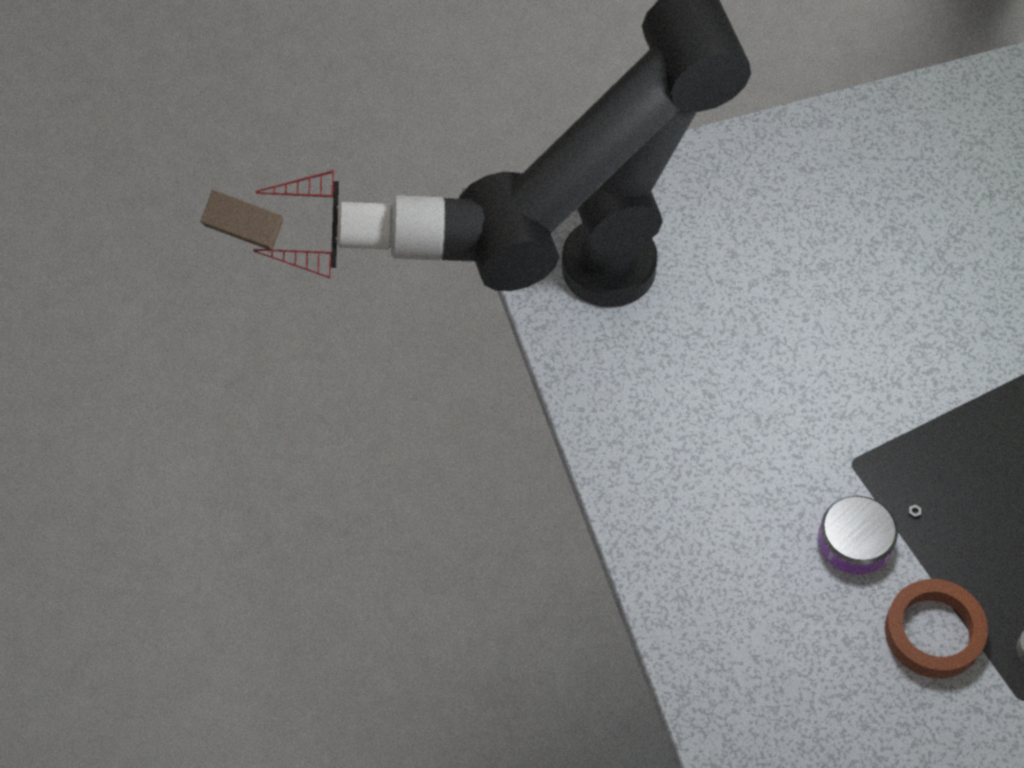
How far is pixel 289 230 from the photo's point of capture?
10.700ft

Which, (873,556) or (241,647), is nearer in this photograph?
(873,556)

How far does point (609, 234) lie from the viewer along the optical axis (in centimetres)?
205.0

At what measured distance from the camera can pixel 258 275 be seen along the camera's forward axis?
3211 millimetres

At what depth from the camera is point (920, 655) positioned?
1.91 metres

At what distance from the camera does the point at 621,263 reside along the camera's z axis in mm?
2136

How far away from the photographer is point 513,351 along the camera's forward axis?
312.3 centimetres

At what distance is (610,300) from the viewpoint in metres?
2.16

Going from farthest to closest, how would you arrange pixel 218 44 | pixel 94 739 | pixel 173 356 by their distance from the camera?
1. pixel 218 44
2. pixel 173 356
3. pixel 94 739

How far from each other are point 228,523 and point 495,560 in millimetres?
448

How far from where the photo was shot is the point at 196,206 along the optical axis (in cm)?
329.2

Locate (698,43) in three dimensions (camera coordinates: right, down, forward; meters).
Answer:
(0.192, -0.351, 1.839)

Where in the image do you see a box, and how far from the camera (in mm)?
(242, 220), 1884 mm

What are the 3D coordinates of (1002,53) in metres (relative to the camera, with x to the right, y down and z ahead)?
(0.653, -0.440, 2.374)

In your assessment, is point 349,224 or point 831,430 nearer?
point 349,224

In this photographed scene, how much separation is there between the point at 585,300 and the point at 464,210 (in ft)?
1.00

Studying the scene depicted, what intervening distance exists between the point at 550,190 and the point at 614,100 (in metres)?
0.12

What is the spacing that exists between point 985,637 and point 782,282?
51.2cm
